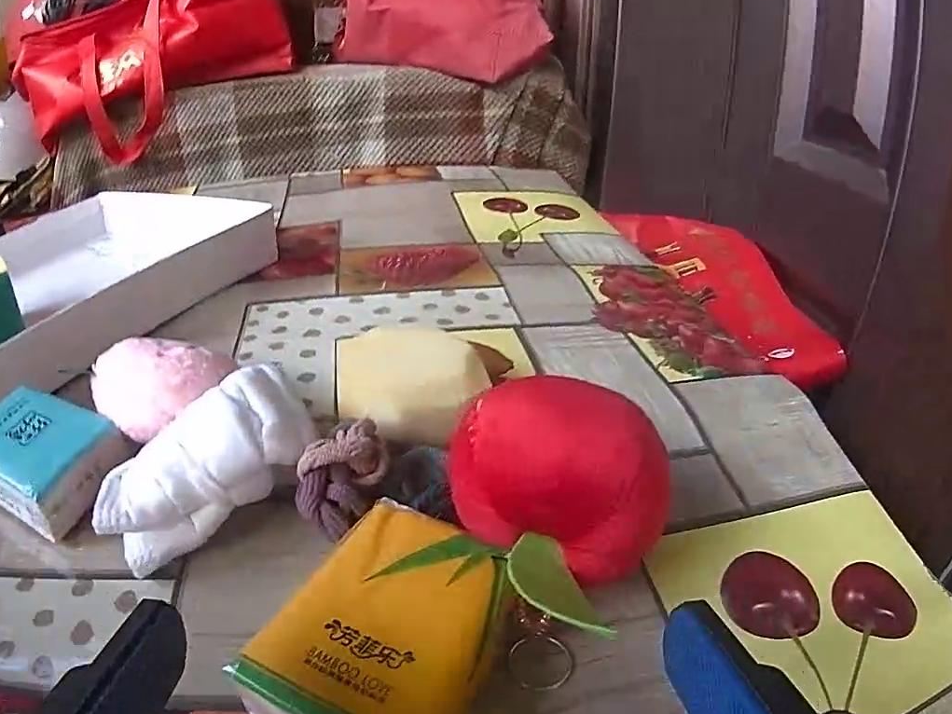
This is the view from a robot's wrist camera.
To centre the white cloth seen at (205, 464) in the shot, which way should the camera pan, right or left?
Left
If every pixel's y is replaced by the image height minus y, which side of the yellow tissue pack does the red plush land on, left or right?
Right
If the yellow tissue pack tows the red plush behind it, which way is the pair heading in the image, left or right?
Left
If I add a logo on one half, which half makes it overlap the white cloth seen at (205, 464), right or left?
Left
